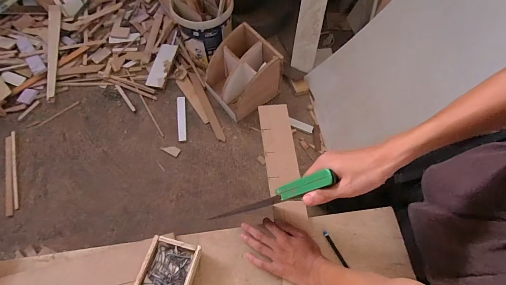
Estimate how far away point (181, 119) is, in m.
1.508
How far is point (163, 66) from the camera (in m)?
1.593
